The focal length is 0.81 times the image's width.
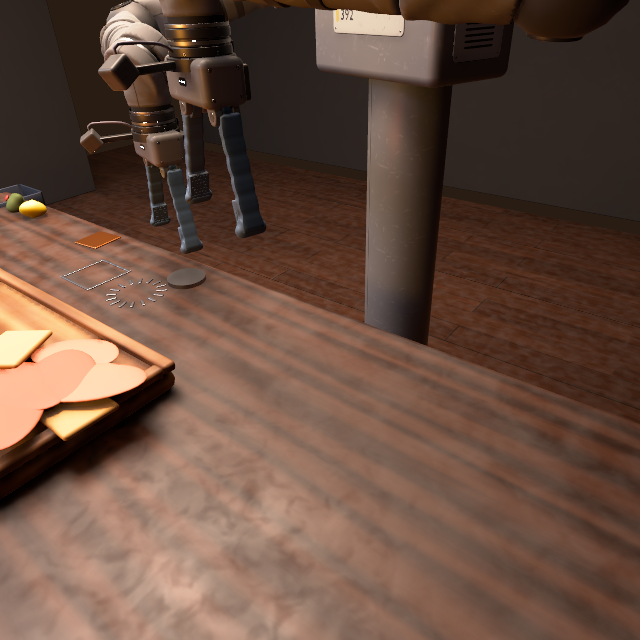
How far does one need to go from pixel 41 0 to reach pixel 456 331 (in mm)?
3115

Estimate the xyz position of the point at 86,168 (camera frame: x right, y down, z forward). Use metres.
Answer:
(-1.627, -1.055, 3.649)

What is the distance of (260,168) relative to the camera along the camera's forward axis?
13.481 feet

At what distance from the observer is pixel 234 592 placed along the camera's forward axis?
43.3 cm

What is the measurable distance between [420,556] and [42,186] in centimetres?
371.6

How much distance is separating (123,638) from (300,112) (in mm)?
4113

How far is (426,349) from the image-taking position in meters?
0.717

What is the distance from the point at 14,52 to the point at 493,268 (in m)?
3.008

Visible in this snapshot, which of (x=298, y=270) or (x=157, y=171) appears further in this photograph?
(x=298, y=270)

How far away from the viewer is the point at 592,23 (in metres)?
0.370

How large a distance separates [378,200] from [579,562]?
0.725m

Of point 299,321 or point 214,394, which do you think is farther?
point 299,321

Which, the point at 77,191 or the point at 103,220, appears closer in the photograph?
the point at 103,220

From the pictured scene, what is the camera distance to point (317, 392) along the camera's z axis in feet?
2.122

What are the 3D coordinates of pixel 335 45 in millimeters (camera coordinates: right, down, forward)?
(27, -486, 927)

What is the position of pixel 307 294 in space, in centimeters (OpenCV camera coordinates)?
(-5.7, -11.5, 237.2)

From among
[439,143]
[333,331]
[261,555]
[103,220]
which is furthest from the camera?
[103,220]

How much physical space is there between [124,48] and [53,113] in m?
3.205

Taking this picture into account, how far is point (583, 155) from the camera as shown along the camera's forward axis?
2989 millimetres

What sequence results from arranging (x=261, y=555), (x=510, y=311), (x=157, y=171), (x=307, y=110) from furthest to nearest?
1. (x=307, y=110)
2. (x=510, y=311)
3. (x=157, y=171)
4. (x=261, y=555)

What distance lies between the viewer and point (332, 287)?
7.944 ft

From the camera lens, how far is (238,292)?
87.0 centimetres

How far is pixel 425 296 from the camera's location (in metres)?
1.119
